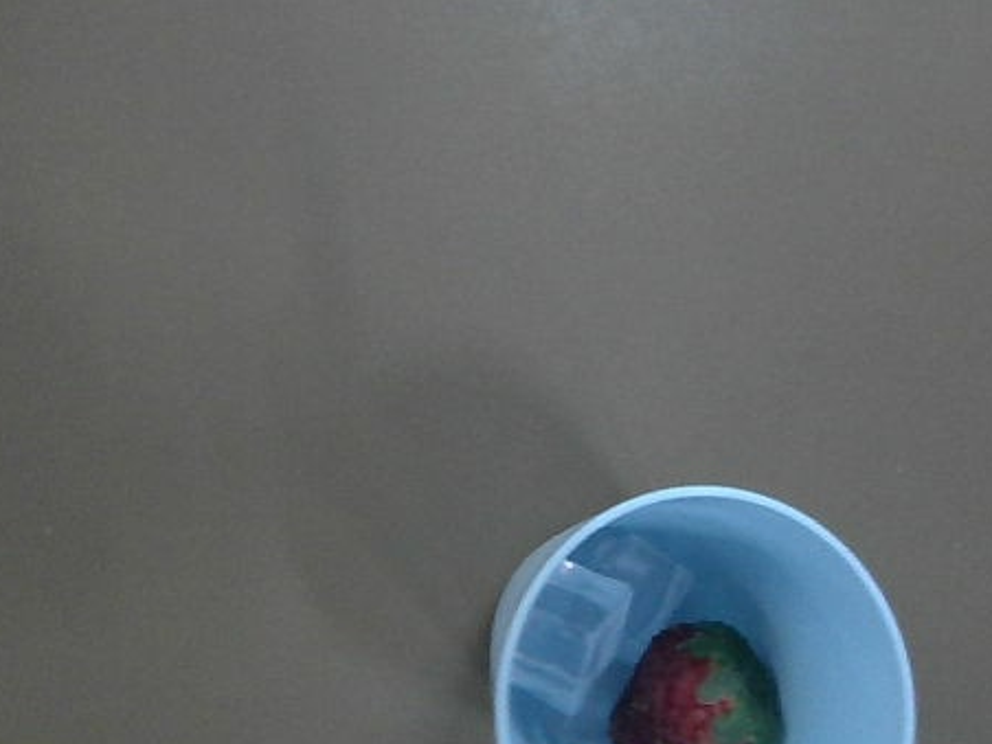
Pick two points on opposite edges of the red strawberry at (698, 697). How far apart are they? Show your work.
Physical size: about 3.5 cm
Edges: (633, 676), (779, 723)
Size in the image = sqrt((779 - 633)^2 + (723 - 676)^2) = 153 px
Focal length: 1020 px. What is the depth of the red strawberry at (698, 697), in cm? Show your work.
Depth = focal length * physical size / size in the image = 1020 * 3.5 / 153 = 23.3 cm
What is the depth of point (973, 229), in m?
0.30
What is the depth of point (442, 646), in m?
0.25
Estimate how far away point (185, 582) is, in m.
0.24
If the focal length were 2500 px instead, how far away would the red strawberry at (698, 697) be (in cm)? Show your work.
Depth = focal length * physical size / size in the image = 2500 * 3.5 / 153 = 57.2 cm
